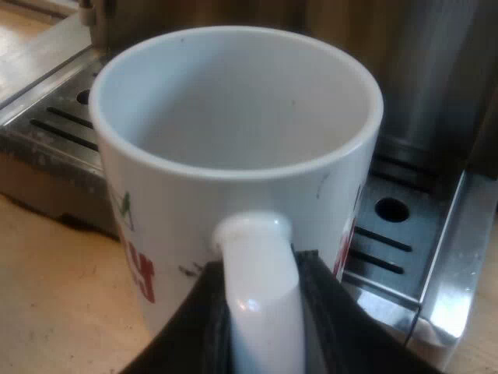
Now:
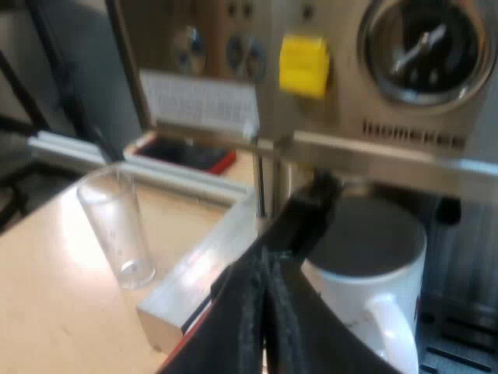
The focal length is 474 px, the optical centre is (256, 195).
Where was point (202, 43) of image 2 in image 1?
out of view
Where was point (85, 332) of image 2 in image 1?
out of view
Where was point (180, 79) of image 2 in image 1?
out of view
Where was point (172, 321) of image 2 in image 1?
out of view
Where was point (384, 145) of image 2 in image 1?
out of view
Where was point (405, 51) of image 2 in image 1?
out of view
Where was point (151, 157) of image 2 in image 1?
out of view
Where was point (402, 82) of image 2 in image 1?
out of view
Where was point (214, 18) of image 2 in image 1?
out of view
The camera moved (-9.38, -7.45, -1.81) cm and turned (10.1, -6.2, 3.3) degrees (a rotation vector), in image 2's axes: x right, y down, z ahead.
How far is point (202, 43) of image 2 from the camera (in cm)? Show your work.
In image 1: out of view, so can't triangulate
Depth ~ 20.9 cm
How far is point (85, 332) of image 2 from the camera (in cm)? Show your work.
In image 1: out of view, so can't triangulate
Depth ~ 44.7 cm
